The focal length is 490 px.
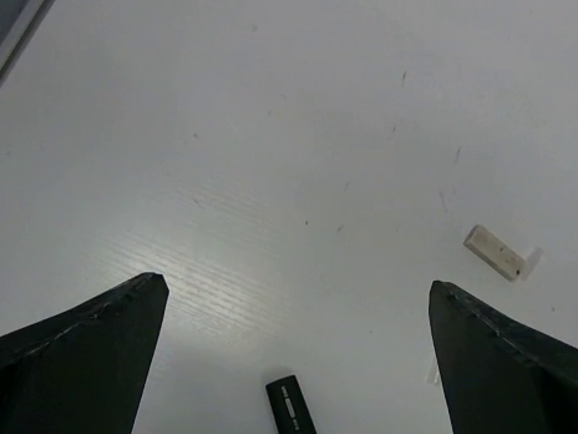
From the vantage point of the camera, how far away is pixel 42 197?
14.72 inches

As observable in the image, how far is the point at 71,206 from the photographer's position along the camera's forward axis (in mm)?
376

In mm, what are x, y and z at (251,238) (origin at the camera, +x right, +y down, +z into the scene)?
(-30, 18, 391)

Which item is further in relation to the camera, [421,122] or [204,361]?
[421,122]

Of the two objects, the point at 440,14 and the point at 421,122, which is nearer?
the point at 421,122

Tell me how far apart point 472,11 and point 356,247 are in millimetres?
272

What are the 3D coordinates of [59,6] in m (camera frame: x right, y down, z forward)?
(-0.187, -0.171, 0.412)

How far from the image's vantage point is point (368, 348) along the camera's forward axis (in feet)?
1.259

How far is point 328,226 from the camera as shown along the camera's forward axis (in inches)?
15.86

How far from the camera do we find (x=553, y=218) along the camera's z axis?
0.438 meters

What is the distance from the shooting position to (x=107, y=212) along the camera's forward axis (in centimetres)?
37.9

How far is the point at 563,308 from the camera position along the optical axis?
1.371 ft

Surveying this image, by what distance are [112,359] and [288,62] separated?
361 millimetres

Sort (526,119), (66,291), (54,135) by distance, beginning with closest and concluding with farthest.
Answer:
(66,291) → (54,135) → (526,119)

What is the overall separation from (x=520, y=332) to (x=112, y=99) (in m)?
0.376

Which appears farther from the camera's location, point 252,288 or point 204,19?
point 204,19

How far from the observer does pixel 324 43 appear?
0.444 metres

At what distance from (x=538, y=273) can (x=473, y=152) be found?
123mm

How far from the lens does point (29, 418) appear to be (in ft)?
0.273

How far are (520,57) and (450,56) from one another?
7.6 centimetres

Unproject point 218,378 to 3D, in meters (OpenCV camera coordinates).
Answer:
(-0.052, 0.120, 0.362)

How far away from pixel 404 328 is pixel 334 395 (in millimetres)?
78

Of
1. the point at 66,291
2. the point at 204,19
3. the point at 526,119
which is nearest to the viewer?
the point at 66,291
